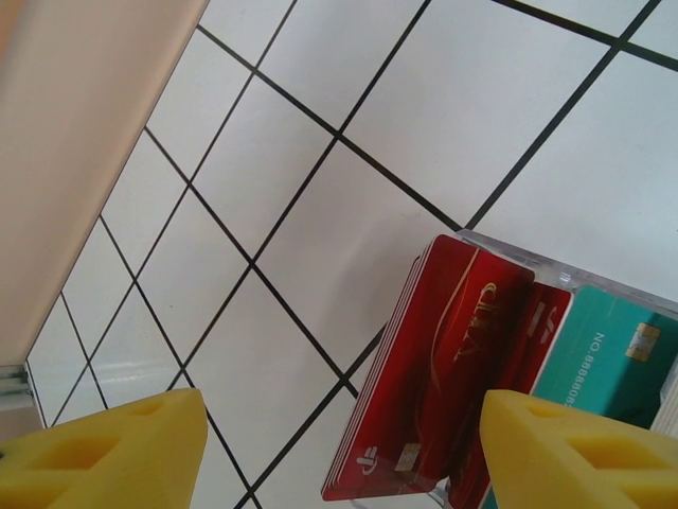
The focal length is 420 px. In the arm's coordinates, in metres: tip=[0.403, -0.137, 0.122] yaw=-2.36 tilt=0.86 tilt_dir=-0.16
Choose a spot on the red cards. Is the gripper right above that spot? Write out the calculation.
Red cards: at (445, 361)
Spot straight below the gripper: (431, 388)
Error right in the picture ≈ 0.004 m
Error up in the picture ≈ 0.009 m
Picture right, in the arm's axes = (cos(yaw), sin(yaw)) = (cos(-2.36), sin(-2.36)) = (-0.710, -0.704)
Picture up, in the arm's axes = (-sin(yaw), cos(yaw)) = (0.704, -0.710)
Move = error right · picture right + error up · picture up = 0.004 · (-0.710, -0.704) + 0.009 · (0.704, -0.710) = (0.003, -0.009) m
Goal = tip + move = (0.403, -0.137) + (0.003, -0.009) = (0.406, -0.146) m
Distance to move = √(0.003² + (-0.009)²) = 0.009 m
Lined up (within 0.02 m)? 0.009 < 0.02, so yes
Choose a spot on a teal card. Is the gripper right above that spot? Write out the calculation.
Teal card: at (609, 361)
Spot straight below the gripper: (431, 388)
Error right in the picture ≈ 0.049 m
Error up in the picture ≈ 0.010 m
Picture right, in the arm's axes = (cos(yaw), sin(yaw)) = (cos(-2.36), sin(-2.36)) = (-0.710, -0.704)
Picture up, in the arm's axes = (-sin(yaw), cos(yaw)) = (0.704, -0.710)
Move = error right · picture right + error up · picture up = 0.049 · (-0.710, -0.704) + 0.010 · (0.704, -0.710) = (-0.028, -0.042) m
Goal = tip + move = (0.403, -0.137) + (-0.028, -0.042) = (0.375, -0.179) m
Distance to move = √((-0.028)² + (-0.042)²) = 0.050 m
Lined up (within 0.02 m)? 0.050 ≥ 0.02, so no
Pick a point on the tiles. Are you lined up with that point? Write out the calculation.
Tiles: at (307, 159)
Spot straight below the gripper: (431, 388)
Error right in the picture ≈ -0.099 m
Error up in the picture ≈ 0.126 m
Picture right, in the arm's axes = (cos(yaw), sin(yaw)) = (cos(-2.36), sin(-2.36)) = (-0.710, -0.704)
Picture up, in the arm's axes = (-sin(yaw), cos(yaw)) = (0.704, -0.710)
Move = error right · picture right + error up · picture up = -0.099 · (-0.710, -0.704) + 0.126 · (0.704, -0.710) = (0.159, -0.020) m
Goal = tip + move = (0.403, -0.137) + (0.159, -0.020) = (0.562, -0.157) m
Distance to move = √(0.159² + (-0.020)²) = 0.160 m
Lined up (within 0.02 m)? 0.160 ≥ 0.02, so no
